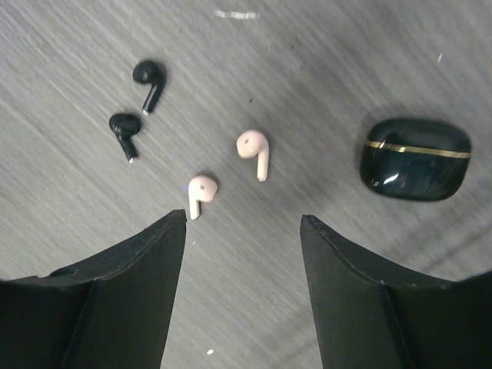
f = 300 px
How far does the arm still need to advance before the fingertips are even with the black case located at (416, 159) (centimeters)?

approximately 3 cm

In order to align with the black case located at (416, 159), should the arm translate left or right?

right

